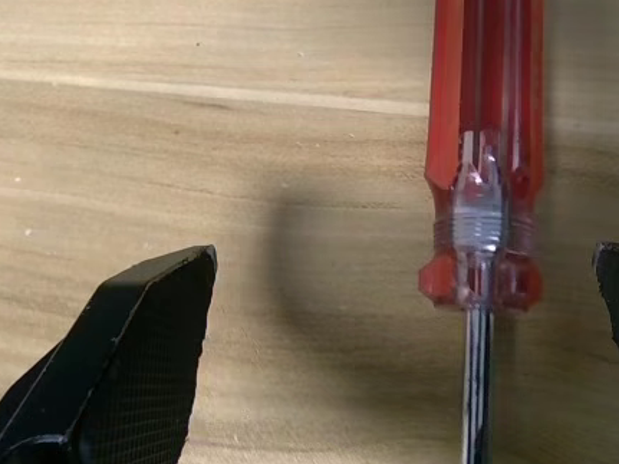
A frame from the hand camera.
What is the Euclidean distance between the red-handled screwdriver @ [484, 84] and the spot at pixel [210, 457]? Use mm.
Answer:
95 millimetres.
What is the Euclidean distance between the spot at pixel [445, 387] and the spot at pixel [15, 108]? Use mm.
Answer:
129 millimetres.
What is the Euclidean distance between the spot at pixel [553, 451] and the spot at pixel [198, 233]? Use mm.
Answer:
88 millimetres.
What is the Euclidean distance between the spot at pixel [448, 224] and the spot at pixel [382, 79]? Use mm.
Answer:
46 millimetres.
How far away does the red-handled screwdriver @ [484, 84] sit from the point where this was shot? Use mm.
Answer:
113 millimetres.
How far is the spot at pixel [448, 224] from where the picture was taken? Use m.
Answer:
0.109 metres.
